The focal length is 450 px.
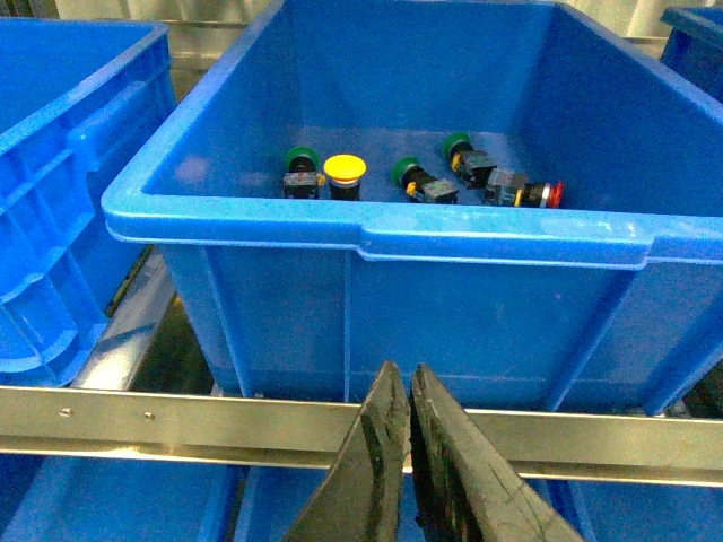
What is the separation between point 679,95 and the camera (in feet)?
1.04

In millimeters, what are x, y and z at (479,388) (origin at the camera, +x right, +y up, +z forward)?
(75, -72, 285)

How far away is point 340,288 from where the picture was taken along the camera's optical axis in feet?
0.72

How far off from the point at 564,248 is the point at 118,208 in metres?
0.19

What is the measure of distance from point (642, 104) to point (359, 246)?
31.3cm

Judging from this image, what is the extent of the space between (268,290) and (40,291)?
0.16 meters

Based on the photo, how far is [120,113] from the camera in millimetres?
344

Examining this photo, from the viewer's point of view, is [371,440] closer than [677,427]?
Yes

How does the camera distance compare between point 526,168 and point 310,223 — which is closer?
point 310,223

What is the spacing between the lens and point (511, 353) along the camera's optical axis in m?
0.26

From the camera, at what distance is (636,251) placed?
184 mm

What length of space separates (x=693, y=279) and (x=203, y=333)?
0.26 metres

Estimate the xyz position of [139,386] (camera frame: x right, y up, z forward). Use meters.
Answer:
(-0.155, -0.078, 0.315)

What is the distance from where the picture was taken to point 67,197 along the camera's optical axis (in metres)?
0.30

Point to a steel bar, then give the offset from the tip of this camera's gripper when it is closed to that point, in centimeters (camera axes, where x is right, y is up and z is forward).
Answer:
(170, 417), offset (-13.2, -7.0, 18.9)

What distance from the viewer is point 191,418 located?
291mm

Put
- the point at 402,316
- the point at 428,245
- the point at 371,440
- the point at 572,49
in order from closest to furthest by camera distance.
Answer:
1. the point at 371,440
2. the point at 428,245
3. the point at 402,316
4. the point at 572,49

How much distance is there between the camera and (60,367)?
307 millimetres
